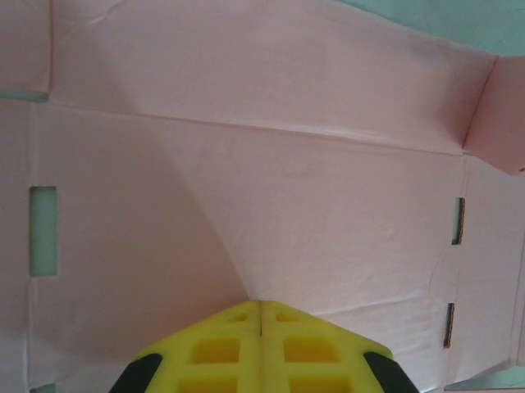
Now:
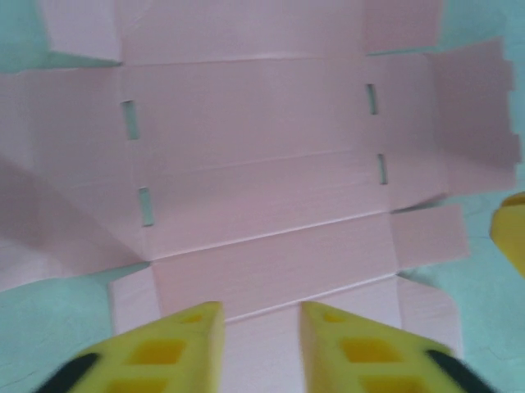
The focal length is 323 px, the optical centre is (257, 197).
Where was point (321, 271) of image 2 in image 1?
out of view
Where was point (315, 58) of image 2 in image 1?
[395, 149]
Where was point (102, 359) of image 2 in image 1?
on the gripper
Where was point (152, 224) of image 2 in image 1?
out of view
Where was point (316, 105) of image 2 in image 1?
[383, 231]
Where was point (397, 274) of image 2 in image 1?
out of view
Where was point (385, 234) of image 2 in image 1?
out of view
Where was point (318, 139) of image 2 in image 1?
[376, 290]
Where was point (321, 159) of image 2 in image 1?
[376, 322]
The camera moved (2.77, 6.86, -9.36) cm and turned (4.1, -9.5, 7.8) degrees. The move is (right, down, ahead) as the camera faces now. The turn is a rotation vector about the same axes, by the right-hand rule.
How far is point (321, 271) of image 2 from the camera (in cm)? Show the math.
Match in image 1: out of view, so can't triangulate
Depth: about 19.5 cm
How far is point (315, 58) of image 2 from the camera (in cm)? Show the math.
Match in image 1: (395, 149)
Lens distortion: small
Without the rotation = (395, 149) rotated by (-4.1, 9.5, -7.8) degrees = (455, 146)
Shift in x = 455 - 315 = 140 px
Pixels from centre = 455 - 257 = 198 px
Depth = (focal length * move right - pixels from centre * move ahead) / shift = (323 * 2.77 - 198 * (-9.36)) / 140 = (894.71 - (-1853.28)) / 140 = 2747.99 / 140 = 19.6 cm
